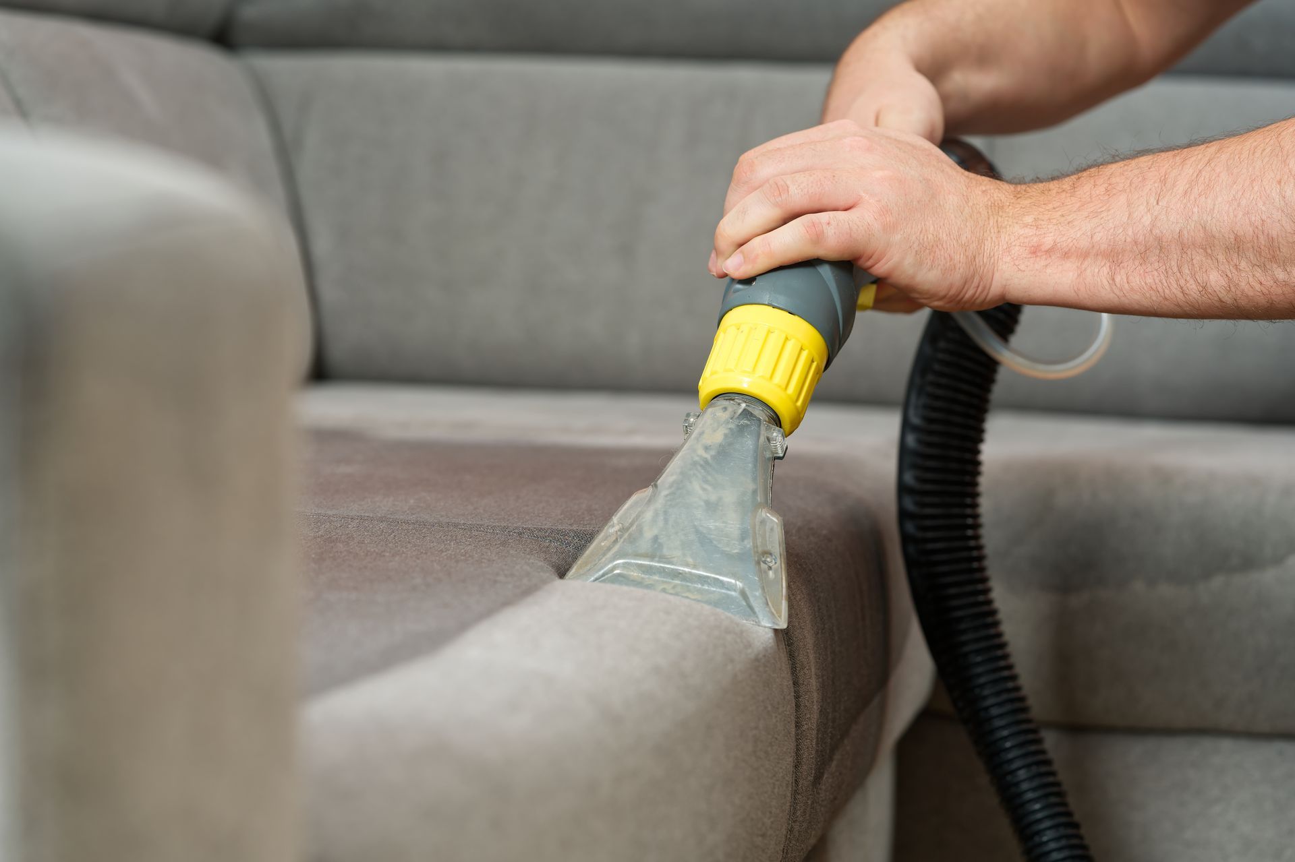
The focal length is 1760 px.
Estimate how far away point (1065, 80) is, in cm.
124.6
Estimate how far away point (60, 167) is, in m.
0.516
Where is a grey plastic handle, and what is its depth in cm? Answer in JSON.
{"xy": [806, 295], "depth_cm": 86.0}
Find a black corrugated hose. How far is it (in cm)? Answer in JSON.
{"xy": [965, 581], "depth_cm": 108.4}
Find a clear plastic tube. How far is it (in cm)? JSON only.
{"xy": [1027, 361], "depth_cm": 110.9}
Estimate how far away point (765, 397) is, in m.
0.827
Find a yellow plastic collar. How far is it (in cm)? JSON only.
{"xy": [765, 361], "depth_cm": 83.3}
